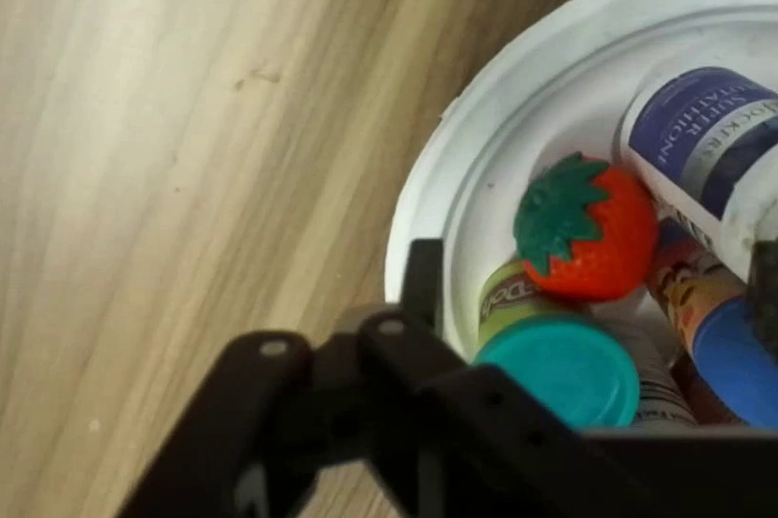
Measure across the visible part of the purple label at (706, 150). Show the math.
Actual size ≈ 3.7 cm
Endpoints: (677, 186), (760, 85)
Size in pixels = √((760 − 677)² + (186 − 85)²) = 131 px
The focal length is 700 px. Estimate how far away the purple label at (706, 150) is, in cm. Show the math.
Depth = focal length × actual size / size in pixels = 700 × 3.7 / 131 = 19.8 cm
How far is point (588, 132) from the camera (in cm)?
23.0
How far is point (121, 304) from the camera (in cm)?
24.2
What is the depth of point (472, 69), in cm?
21.9
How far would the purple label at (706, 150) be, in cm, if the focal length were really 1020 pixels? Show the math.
Depth = focal length × actual size / size in pixels = 1020 × 3.7 / 131 = 28.8 cm
